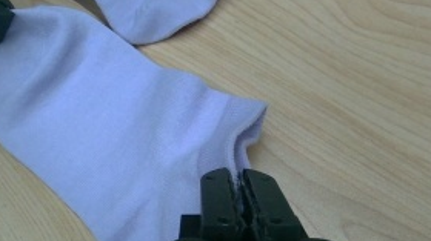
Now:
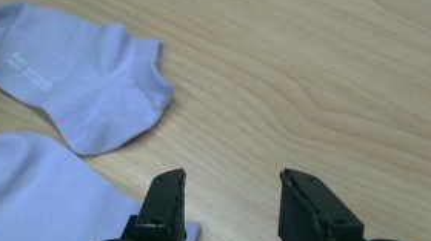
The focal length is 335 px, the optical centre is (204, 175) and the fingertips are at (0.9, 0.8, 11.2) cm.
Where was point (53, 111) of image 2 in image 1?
out of view
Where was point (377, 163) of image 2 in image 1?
out of view
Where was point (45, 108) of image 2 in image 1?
out of view
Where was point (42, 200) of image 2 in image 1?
[90, 85]
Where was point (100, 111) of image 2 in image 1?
out of view
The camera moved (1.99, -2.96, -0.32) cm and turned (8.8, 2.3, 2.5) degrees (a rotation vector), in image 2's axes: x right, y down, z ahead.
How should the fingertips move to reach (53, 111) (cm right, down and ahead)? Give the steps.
In image 1: out of view, so can't triangulate
Depth ≈ 19.8 cm
Right of the camera = (x − centre x) × depth ÷ focal length = (53 − 204) × 19.8 ÷ 335 = -8.9 cm
Down from the camera = (y − centre y) × depth ÷ focal length = (111 − 175) × 19.8 ÷ 335 = -3.8 cm
From the fingertips = (right, down, depth) − fingertips = (-8.9, -3.8, 19.8) − (0.9, 0.8, 11.2) = (-9.8, -4.6, 8.6) cm
Would closing now pinch that exact spot? no
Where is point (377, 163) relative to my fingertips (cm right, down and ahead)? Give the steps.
In image 1: out of view, so can't triangulate
Depth ≈ 17.2 cm
Right of the camera = (x − centre x) × depth ÷ focal length = (377 − 204) × 17.2 ÷ 335 = 8.9 cm
Down from the camera = (y − centre y) × depth ÷ focal length = (163 − 175) × 17.2 ÷ 335 = -0.6 cm
From the fingertips = (right, down, depth) − fingertips = (8.9, -0.6, 17.2) − (0.9, 0.8, 11.2) = (8.0, -1.4, 6.0) cm
Would closing now pinch that exact spot? no
